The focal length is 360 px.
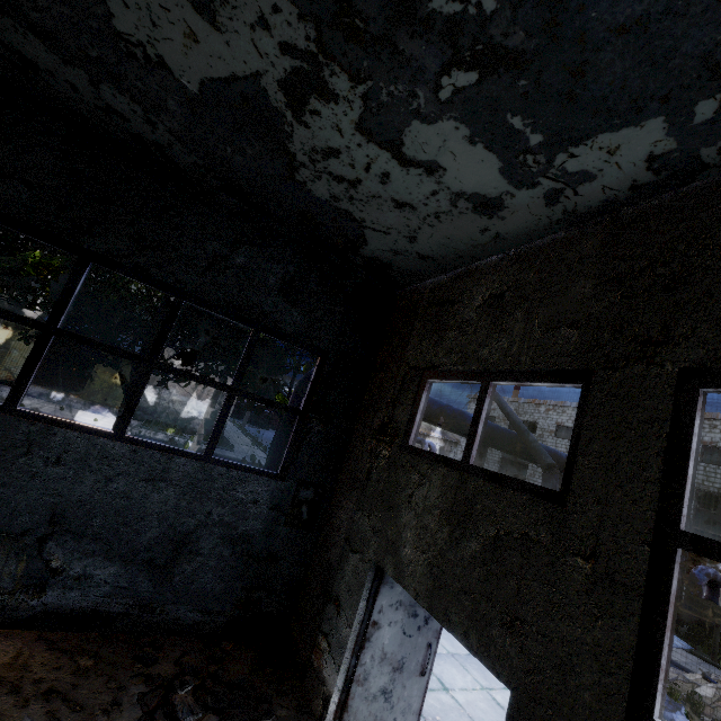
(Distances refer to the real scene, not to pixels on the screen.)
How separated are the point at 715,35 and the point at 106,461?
24.8 feet

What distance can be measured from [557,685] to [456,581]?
1.20m

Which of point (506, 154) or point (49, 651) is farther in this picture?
point (49, 651)

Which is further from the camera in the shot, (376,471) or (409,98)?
(376,471)

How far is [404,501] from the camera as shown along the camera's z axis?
198 inches

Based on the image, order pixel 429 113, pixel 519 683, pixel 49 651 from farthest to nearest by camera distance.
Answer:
pixel 49 651 > pixel 429 113 > pixel 519 683

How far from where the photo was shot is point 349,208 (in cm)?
538

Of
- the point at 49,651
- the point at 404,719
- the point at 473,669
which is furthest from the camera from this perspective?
the point at 473,669

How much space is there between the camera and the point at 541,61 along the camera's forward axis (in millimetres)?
2752

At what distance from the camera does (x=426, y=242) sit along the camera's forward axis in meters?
5.59

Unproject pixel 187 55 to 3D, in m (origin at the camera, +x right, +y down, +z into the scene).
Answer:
(-1.78, -3.14, 3.71)

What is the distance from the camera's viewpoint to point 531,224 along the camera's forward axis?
4.48 meters

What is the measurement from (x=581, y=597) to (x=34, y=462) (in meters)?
6.53

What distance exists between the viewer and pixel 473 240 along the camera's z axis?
5156 mm

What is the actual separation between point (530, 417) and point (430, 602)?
30.6m

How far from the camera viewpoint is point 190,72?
12.8ft

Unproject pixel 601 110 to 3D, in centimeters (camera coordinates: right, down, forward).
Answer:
(197, -205, 296)

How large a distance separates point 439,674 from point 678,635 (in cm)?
1578

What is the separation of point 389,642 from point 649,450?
4408 millimetres

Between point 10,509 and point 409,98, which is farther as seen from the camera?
point 10,509

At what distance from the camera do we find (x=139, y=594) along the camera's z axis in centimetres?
539

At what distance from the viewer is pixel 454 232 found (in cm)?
512

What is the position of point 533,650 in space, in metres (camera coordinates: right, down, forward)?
(1.44, 2.41, 3.00)
